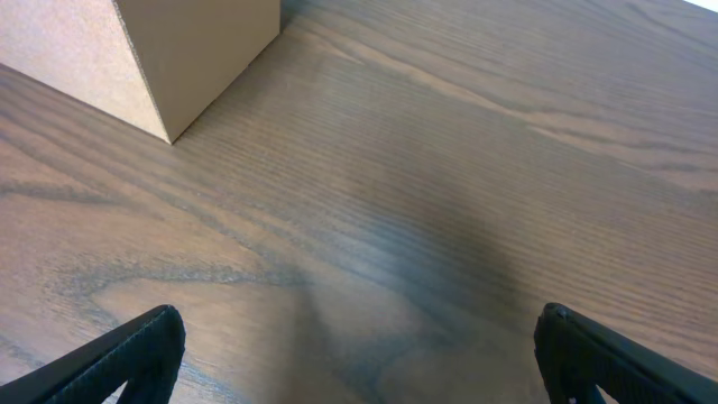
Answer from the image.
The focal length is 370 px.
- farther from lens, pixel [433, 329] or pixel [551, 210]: pixel [551, 210]
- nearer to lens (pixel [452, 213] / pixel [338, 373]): pixel [338, 373]
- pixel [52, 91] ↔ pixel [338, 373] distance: 0.24 m
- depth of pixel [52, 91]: 0.23 m
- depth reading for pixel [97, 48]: 0.18 m
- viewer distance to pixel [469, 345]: 0.19 m
